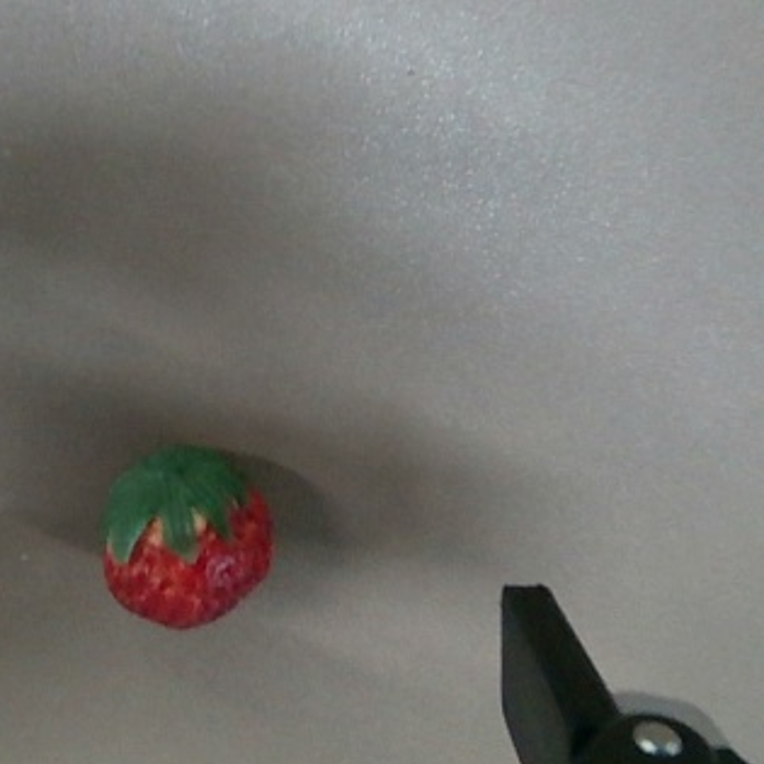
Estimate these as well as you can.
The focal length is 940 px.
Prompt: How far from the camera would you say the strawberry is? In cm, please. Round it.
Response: Approx. 16 centimeters

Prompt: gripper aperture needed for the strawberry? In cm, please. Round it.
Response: Approx. 3 centimeters

